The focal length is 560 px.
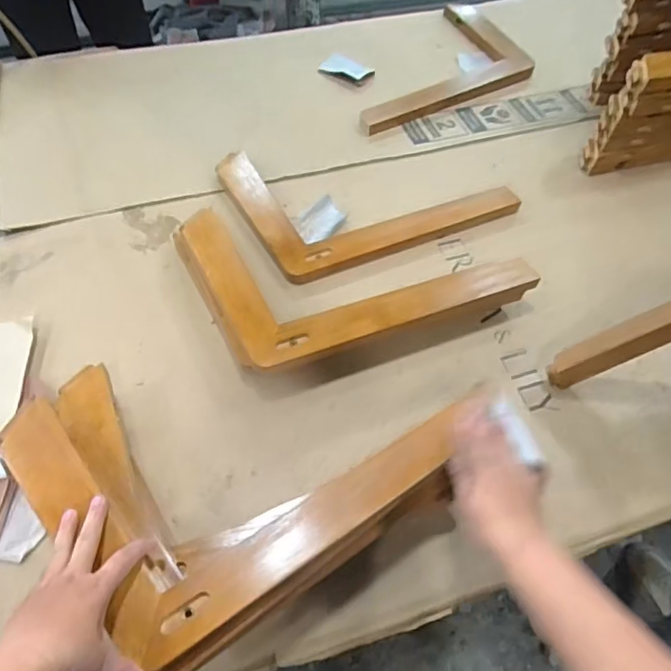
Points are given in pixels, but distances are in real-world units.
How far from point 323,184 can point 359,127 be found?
0.187 metres

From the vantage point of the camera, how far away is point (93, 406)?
70.2cm

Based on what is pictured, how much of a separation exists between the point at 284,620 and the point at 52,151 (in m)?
0.895

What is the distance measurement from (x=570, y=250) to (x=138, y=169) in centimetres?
78.9

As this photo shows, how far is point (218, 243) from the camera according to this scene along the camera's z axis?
2.700 feet

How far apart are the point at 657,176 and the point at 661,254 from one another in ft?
0.806

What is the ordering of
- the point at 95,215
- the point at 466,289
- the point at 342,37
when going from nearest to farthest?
the point at 466,289
the point at 95,215
the point at 342,37

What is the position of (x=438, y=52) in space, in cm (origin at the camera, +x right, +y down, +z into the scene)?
(23.7, -65.2, 128.0)

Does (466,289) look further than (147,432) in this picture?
Yes

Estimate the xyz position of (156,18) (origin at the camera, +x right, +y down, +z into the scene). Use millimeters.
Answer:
(-644, -1145, 2003)

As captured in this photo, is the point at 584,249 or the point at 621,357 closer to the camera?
the point at 621,357

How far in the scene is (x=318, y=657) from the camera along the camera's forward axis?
640mm

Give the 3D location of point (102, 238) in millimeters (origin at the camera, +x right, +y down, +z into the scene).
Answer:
(-390, -162, 930)

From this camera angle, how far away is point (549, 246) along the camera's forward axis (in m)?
0.979

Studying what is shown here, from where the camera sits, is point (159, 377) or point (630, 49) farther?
point (630, 49)

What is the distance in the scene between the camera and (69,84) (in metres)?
1.117

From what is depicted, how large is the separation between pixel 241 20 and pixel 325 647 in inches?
85.12

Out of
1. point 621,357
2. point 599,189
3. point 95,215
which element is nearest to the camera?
point 621,357

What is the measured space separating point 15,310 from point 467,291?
68.0 cm

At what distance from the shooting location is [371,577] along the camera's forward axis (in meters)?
0.658

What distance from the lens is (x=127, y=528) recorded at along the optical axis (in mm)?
568

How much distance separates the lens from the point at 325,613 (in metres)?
0.649

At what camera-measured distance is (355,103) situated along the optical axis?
1.160m
